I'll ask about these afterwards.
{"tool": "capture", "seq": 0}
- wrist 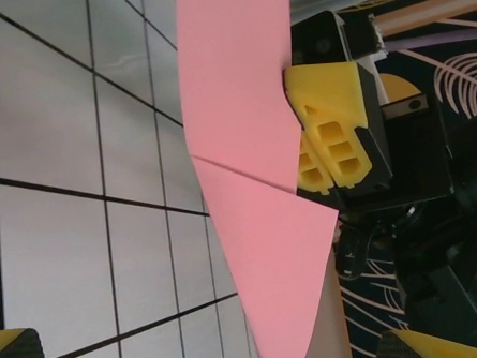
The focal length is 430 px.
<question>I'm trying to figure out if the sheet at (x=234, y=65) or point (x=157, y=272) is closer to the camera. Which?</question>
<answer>The sheet at (x=234, y=65)</answer>
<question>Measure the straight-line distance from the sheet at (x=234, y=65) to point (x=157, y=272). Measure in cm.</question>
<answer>Roughly 25.4 cm</answer>
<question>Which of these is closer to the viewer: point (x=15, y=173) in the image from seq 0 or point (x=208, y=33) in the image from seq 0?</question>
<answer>Point (x=208, y=33) in the image from seq 0</answer>
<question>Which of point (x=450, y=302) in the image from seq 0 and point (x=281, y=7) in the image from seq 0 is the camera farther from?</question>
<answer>Point (x=450, y=302) in the image from seq 0</answer>
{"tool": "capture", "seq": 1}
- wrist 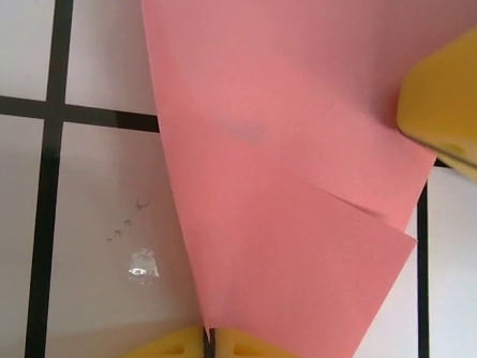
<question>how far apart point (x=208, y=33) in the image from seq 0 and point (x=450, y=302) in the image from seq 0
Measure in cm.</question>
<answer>Roughly 24.3 cm</answer>
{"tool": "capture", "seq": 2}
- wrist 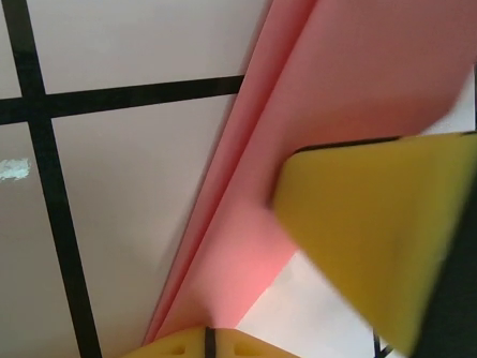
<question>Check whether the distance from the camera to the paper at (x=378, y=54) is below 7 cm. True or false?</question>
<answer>False</answer>
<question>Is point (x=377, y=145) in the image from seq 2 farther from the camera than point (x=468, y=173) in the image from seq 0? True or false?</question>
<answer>False</answer>
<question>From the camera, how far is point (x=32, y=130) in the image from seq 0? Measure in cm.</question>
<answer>Roughly 24.5 cm</answer>
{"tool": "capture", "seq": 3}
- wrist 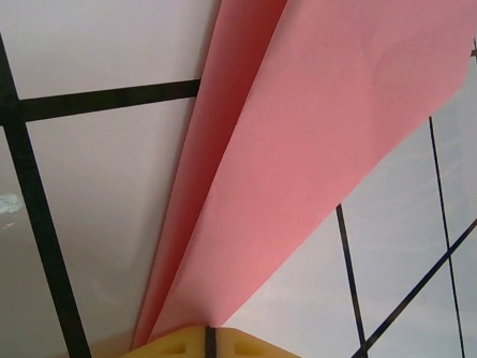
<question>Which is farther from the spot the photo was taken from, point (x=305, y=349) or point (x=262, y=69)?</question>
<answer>Point (x=305, y=349)</answer>
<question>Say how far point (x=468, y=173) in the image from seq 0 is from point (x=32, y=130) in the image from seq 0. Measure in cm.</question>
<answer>Roughly 26.8 cm</answer>
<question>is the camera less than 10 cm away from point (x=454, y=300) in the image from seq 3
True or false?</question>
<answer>False</answer>
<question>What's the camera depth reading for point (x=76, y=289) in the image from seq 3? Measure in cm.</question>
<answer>Roughly 7.7 cm</answer>
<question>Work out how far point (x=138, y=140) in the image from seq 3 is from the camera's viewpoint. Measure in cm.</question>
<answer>Roughly 9.0 cm</answer>
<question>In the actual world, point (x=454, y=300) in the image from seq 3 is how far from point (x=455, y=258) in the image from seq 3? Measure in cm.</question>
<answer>Roughly 2.3 cm</answer>
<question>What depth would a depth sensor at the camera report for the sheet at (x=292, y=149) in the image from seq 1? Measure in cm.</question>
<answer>Roughly 10.4 cm</answer>
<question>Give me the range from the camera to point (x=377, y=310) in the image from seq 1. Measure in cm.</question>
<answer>Roughly 11.1 cm</answer>
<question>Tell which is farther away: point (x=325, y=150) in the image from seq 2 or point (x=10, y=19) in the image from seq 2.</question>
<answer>Point (x=325, y=150) in the image from seq 2</answer>
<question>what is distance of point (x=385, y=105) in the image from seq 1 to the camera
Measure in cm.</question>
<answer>Roughly 11.4 cm</answer>
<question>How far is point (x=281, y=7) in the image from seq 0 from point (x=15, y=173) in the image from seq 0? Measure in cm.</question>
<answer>Roughly 16.3 cm</answer>
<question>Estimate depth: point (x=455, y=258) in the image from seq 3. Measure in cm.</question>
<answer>Roughly 23.7 cm</answer>
